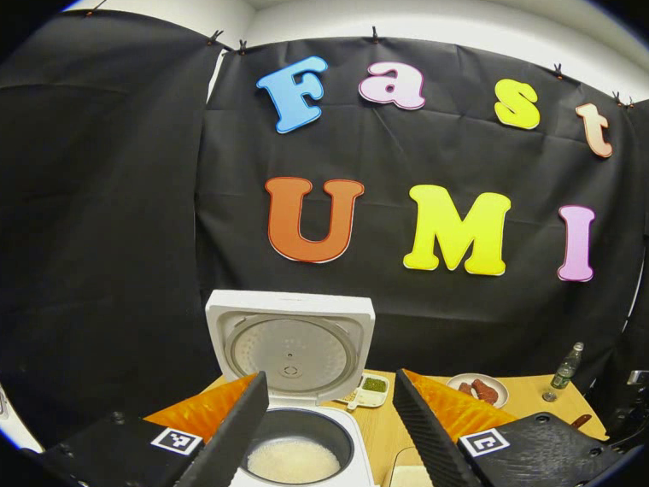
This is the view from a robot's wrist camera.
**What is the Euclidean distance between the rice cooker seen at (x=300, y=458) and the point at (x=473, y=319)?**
Straight line: 68.3 cm.

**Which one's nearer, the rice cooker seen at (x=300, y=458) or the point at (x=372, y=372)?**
Closer: the rice cooker seen at (x=300, y=458)

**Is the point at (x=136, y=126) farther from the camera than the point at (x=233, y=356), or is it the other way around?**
My answer is the point at (x=136, y=126).

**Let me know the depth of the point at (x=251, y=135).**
86.2 cm.

